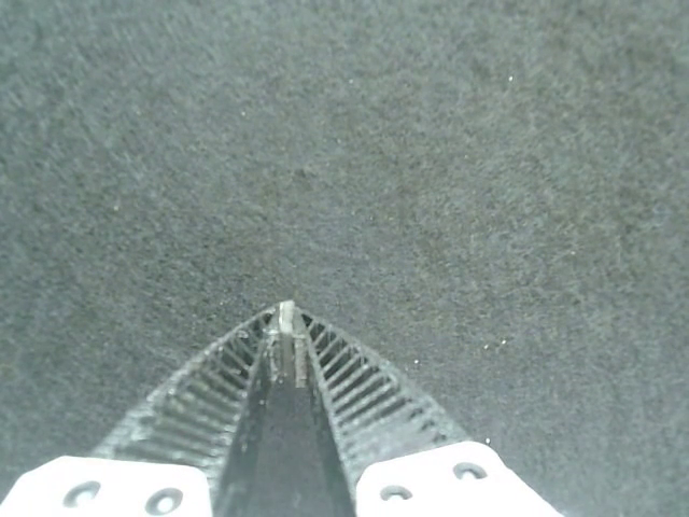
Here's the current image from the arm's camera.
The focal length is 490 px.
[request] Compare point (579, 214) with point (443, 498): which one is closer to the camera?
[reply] Point (443, 498).
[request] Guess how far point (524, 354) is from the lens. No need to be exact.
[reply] Approx. 5 in.
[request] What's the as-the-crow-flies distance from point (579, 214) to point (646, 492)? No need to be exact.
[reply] Approx. 3 in.
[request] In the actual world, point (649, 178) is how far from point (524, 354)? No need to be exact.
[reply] Approx. 2 in.
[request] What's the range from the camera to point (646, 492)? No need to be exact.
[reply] Approx. 5 in.
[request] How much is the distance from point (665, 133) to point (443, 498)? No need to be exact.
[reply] Approx. 5 in.
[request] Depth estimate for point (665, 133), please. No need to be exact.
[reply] Approx. 5 in.
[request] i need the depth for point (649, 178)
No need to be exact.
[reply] Approx. 5 in.
